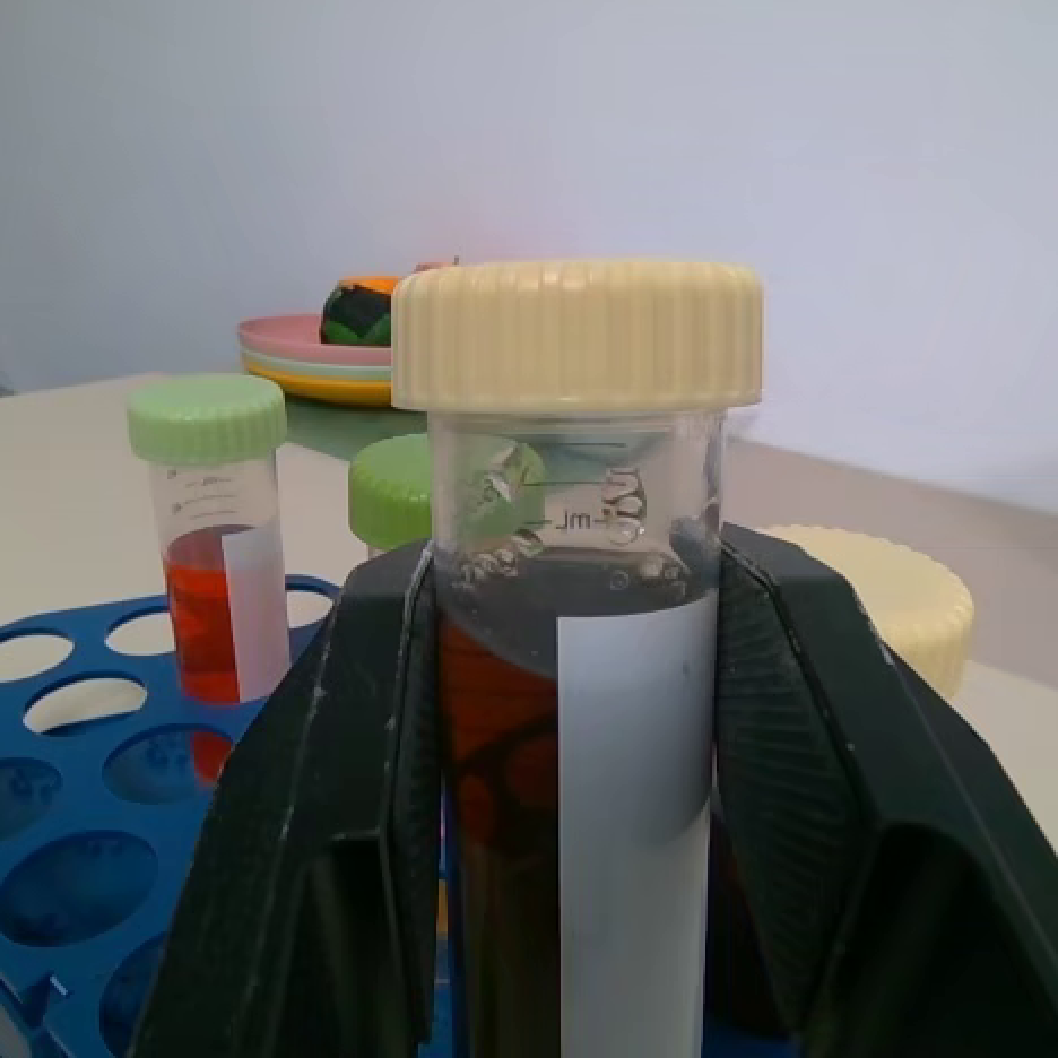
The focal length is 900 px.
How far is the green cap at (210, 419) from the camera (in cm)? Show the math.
Real size ≈ 3.3 cm
Edges: (129, 419), (285, 419)
Apparent size = 285 − 129 = 156 px
Depth = focal length × real size ÷ apparent size = 900 × 3.3 ÷ 156 = 19.0 cm
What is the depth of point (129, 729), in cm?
20.1
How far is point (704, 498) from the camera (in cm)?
7.7
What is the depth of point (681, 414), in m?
0.07
